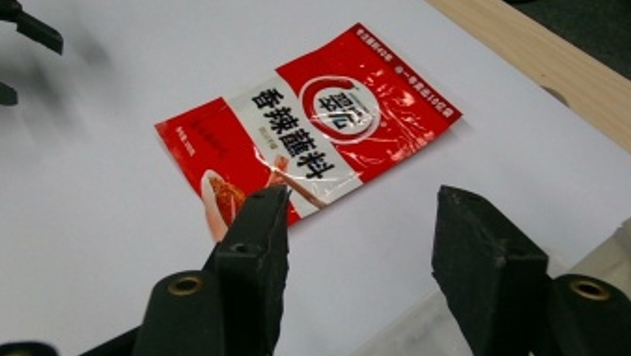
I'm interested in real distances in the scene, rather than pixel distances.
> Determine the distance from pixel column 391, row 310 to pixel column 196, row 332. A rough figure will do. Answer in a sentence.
In the real scene, pixel column 391, row 310 and pixel column 196, row 332 are separated by 25 centimetres, point to point.
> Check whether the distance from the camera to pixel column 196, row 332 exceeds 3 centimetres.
yep
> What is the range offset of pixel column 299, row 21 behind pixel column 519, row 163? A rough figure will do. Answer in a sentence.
The additional distance from the camera to pixel column 299, row 21, beyond pixel column 519, row 163, is 11 centimetres.
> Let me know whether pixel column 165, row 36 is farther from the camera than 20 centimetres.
yep
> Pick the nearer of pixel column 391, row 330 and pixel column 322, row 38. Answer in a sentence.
Of pixel column 391, row 330 and pixel column 322, row 38, the shallower in depth is pixel column 391, row 330.
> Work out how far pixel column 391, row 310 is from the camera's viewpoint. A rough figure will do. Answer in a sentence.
From where the picture was taken, pixel column 391, row 310 is about 28 centimetres away.
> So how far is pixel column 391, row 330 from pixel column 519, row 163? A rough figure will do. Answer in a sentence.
The distance of pixel column 391, row 330 from pixel column 519, row 163 is about 17 centimetres.
